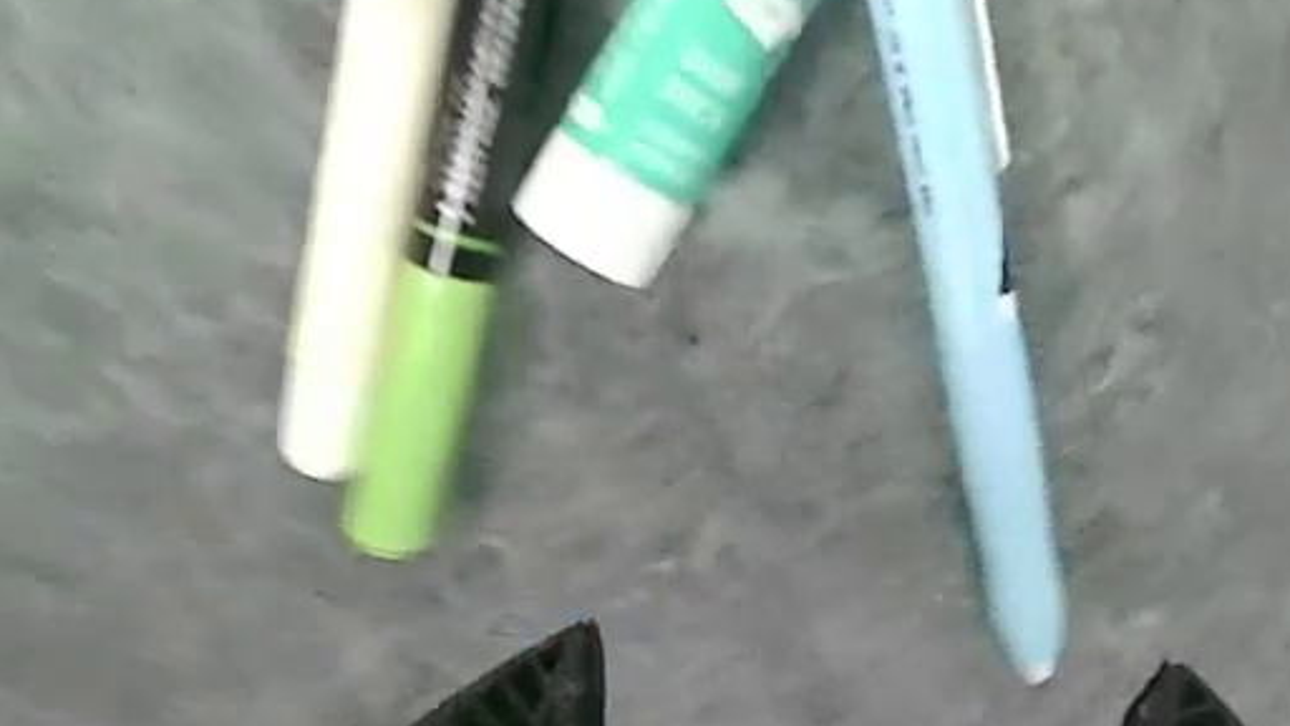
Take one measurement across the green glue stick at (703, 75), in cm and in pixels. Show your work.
Actual size ~ 1.9 cm
Edge pixels: (621, 26), (755, 107)
Size in the image = sqrt((755 - 621)**2 + (107 - 26)**2) = 157 px
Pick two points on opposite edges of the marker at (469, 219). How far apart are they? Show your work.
Actual size ~ 1.2 cm
Edge pixels: (418, 208), (507, 227)
Size in the image = sqrt((507 - 418)**2 + (227 - 208)**2) = 91 px
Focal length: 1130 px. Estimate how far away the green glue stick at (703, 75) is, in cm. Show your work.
Depth = focal length * actual size / size in the image = 1130 * 1.9 / 157 = 13.7 cm
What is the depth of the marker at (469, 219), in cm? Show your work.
Depth = focal length * actual size / size in the image = 1130 * 1.2 / 91 = 14.9 cm
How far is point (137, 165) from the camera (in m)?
0.148
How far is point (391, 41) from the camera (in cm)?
13.9
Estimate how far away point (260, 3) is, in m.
0.143
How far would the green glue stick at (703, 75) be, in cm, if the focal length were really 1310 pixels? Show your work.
Depth = focal length * actual size / size in the image = 1310 * 1.9 / 157 = 15.9 cm
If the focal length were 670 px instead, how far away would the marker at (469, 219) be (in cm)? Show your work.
Depth = focal length * actual size / size in the image = 670 * 1.2 / 91 = 8.8 cm
